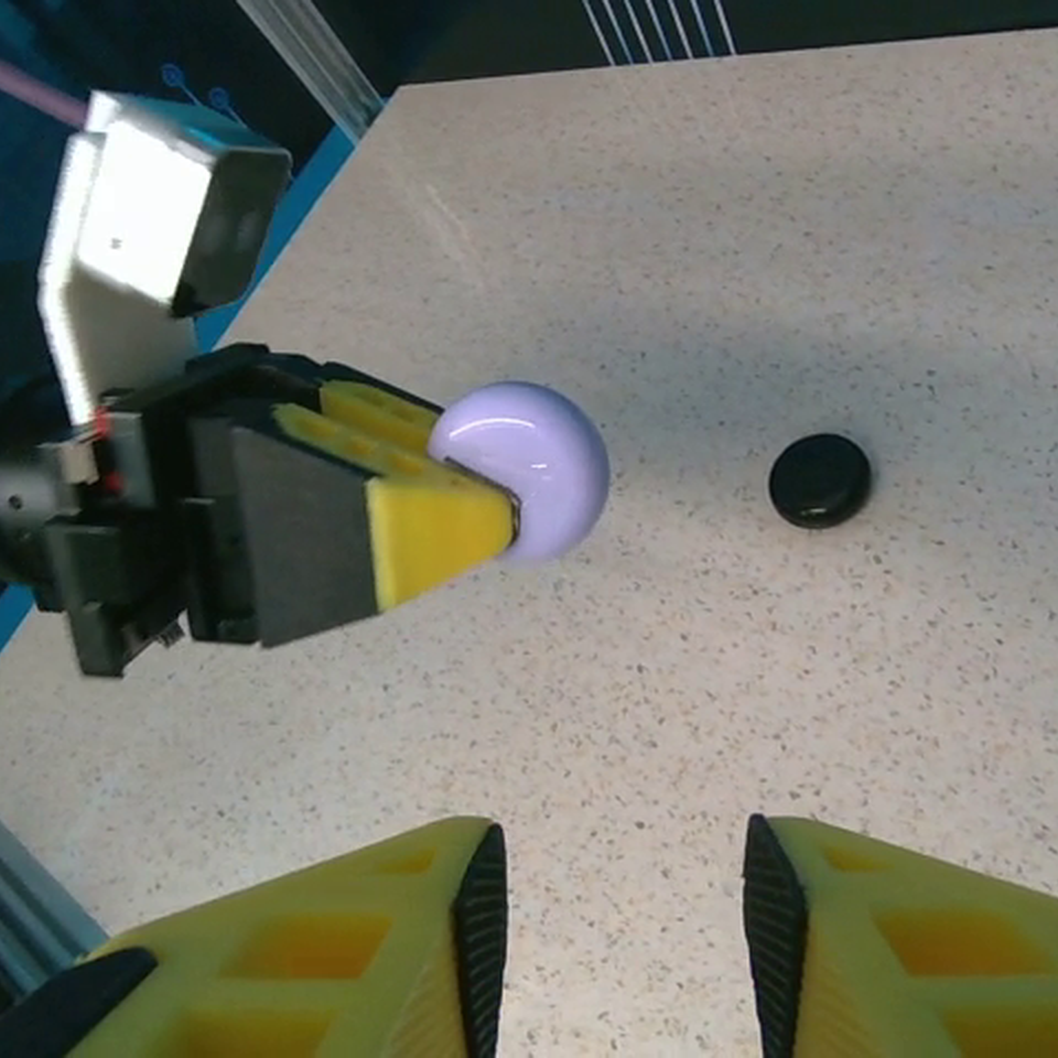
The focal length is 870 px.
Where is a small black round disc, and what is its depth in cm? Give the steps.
Location: (821, 474)
Endpoints: (770, 481), (869, 481)
Size in the image = 869 - 770 = 99 px
Actual size ≈ 4.7 cm
Distance = focal length × actual size / size in the image = 870 × 4.7 / 99 = 41.3 cm
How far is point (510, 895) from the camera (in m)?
0.40
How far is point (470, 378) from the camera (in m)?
0.58
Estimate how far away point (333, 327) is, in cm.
68.3
